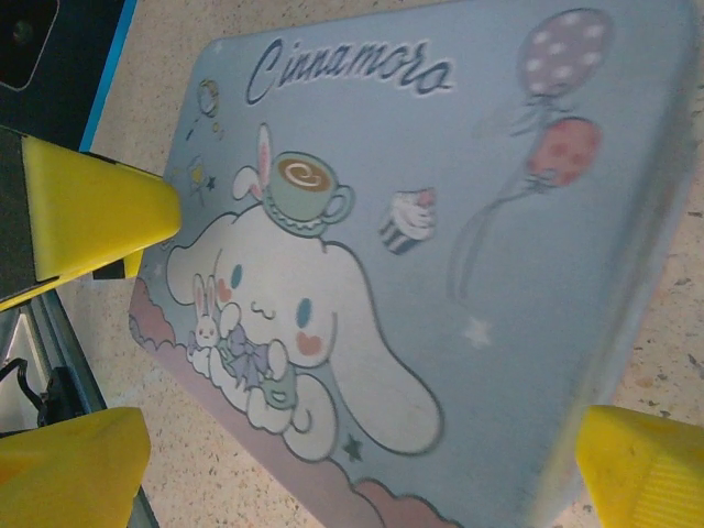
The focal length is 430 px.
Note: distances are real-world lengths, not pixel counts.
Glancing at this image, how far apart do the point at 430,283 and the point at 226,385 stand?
76 millimetres

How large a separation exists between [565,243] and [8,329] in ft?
2.452

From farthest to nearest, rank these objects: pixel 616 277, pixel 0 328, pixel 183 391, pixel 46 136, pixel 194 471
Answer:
1. pixel 0 328
2. pixel 46 136
3. pixel 183 391
4. pixel 194 471
5. pixel 616 277

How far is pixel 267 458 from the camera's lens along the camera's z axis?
0.116 meters

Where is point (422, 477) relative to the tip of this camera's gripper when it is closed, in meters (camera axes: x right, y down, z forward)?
(0.012, 0.007, -0.007)

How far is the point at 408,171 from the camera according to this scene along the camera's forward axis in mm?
97

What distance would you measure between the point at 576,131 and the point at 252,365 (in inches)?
3.86

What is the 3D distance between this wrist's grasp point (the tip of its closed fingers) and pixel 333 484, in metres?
0.018

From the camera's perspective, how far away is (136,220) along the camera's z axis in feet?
0.393

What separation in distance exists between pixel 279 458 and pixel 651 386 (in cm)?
10.9

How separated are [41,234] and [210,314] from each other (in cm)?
5.2

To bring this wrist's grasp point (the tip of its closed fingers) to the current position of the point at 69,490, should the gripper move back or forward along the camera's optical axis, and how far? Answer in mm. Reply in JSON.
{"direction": "back", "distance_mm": 23}

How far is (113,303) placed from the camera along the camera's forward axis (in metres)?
0.387

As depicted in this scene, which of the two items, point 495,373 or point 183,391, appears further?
point 183,391

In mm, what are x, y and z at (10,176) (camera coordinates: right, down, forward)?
(-81, -22, 101)

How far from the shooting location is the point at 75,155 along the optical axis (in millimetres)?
108

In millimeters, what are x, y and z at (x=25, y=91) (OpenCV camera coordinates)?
(-389, -210, 506)

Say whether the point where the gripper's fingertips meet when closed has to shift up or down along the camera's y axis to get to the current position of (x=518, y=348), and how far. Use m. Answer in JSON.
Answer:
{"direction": "up", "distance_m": 0.020}

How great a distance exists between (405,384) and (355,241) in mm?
35

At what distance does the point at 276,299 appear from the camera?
12.0 cm

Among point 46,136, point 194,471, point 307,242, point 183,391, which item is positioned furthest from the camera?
point 46,136

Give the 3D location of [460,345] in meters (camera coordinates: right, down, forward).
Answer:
(0.021, 0.015, 0.084)

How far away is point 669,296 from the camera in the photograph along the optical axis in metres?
0.126

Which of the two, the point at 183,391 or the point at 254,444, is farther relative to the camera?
the point at 183,391

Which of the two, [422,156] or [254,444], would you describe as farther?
[254,444]

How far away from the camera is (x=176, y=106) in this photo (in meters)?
0.361

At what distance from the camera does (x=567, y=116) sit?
3.02 inches
